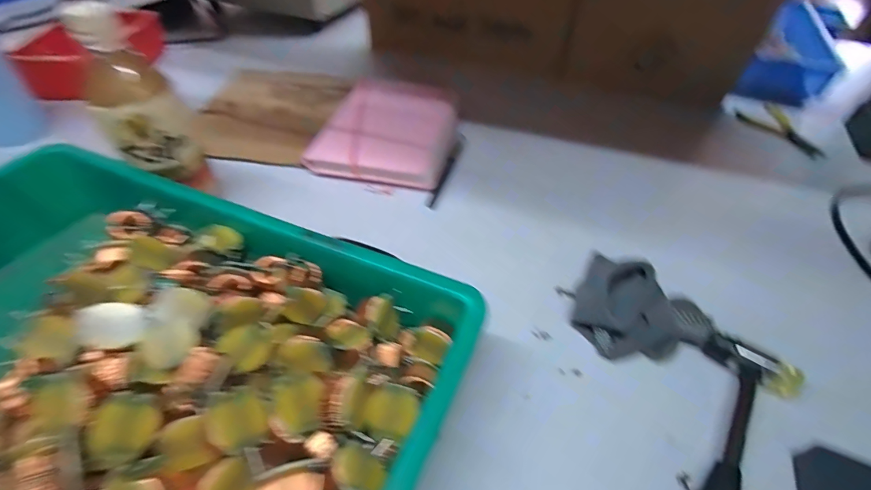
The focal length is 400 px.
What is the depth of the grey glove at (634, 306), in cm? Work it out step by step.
Edge pixels: (569, 320), (711, 320)
Physical size across the view: about 11.8 cm
Size in pixels = 711 - 569 = 142 px
Distance from the camera = focal length * physical size / size in pixels = 400 * 11.8 / 142 = 33.2 cm
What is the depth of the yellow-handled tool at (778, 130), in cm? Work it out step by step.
Edge pixels: (735, 109), (825, 156)
Physical size across the view: about 14.2 cm
Size in pixels = sqrt((825 - 735)^2 + (156 - 109)^2) = 102 px
Distance from the camera = focal length * physical size / size in pixels = 400 * 14.2 / 102 = 55.7 cm
